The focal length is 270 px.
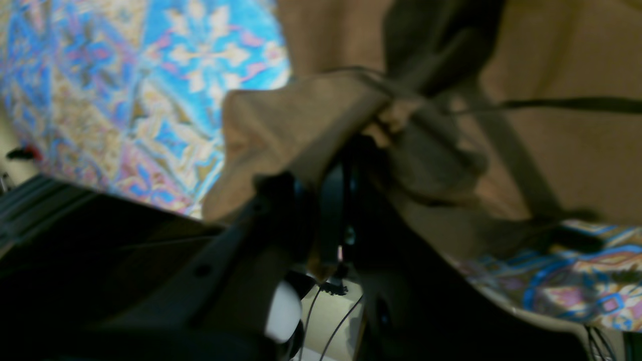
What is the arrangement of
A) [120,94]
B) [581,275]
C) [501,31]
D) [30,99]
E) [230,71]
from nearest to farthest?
[501,31], [581,275], [230,71], [120,94], [30,99]

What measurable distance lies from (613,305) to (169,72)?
305 mm

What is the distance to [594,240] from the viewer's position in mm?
127

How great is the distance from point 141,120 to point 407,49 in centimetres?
22.9

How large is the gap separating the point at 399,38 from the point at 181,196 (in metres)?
0.246

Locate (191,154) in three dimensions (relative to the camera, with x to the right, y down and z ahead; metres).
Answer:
(-0.114, -0.025, 0.230)

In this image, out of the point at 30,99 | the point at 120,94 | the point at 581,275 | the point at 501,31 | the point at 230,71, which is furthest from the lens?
the point at 30,99

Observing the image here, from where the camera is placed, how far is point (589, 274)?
5.30 inches

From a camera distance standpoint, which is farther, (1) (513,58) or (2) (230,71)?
(2) (230,71)

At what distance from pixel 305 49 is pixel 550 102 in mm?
107

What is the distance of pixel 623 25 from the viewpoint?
0.295 feet

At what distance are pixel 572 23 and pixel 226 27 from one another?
161 mm

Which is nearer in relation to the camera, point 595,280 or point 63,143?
point 595,280

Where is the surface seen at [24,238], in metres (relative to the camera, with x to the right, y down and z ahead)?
(-0.445, 0.081, 0.393)

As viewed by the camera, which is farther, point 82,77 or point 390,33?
point 82,77

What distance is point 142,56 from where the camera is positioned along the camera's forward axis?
0.196 m

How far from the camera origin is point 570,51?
0.097 m

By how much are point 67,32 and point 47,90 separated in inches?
3.84

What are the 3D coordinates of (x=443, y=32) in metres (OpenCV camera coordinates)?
(0.046, -0.059, 0.106)

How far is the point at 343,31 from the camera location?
0.123 m

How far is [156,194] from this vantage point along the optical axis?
0.288 metres

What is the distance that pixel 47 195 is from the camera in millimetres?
432

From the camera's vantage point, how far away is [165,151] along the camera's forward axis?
0.798ft
